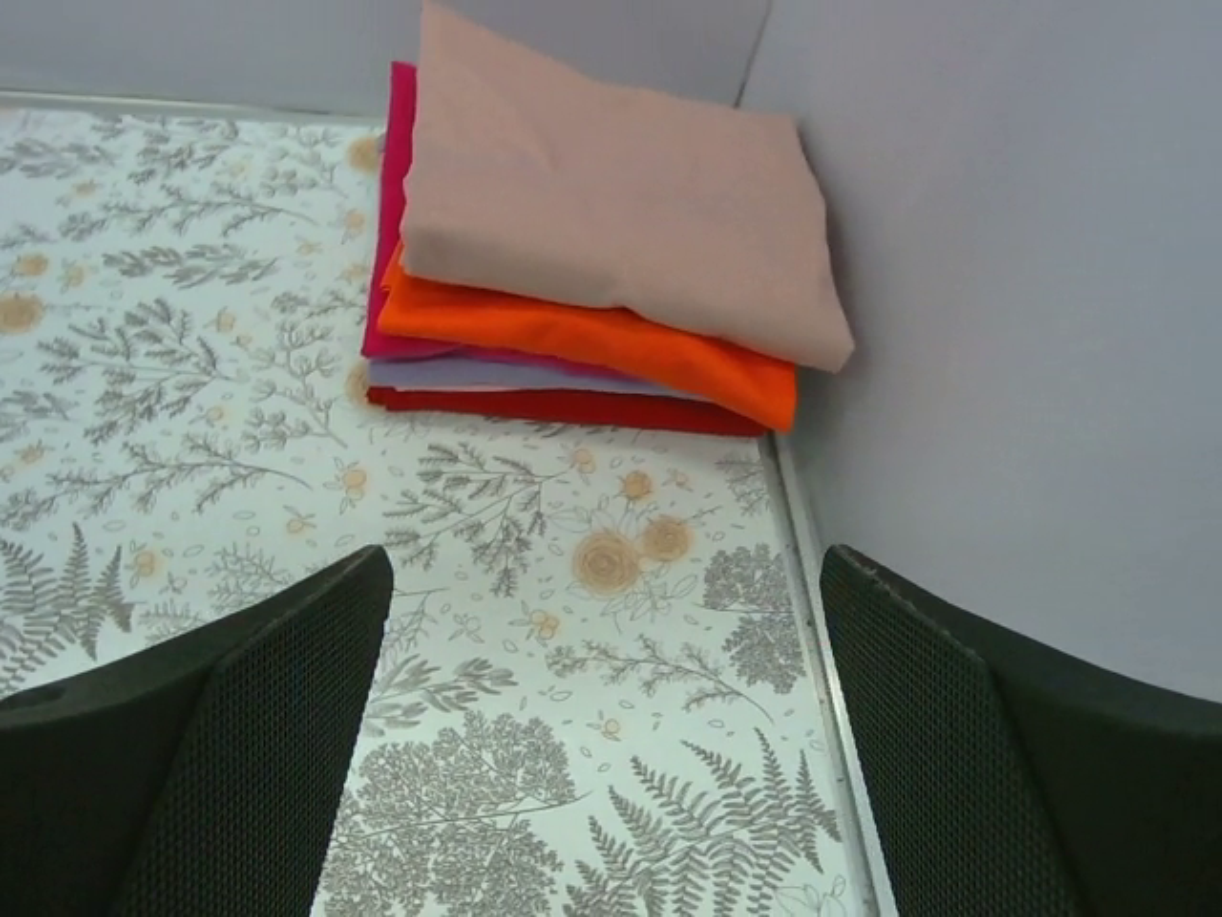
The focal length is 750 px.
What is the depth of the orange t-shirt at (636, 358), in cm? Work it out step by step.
Physical size ≈ 23.1 cm
Edges: (384, 287), (795, 404)
Size in the image = √((795 − 384)² + (404 − 287)²) = 427 px
Distance from the camera = focal length × physical size ÷ size in the image = 750 × 23.1 ÷ 427 = 40.6 cm
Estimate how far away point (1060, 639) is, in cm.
30.7
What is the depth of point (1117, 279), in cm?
27.6
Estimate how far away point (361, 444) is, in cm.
45.3
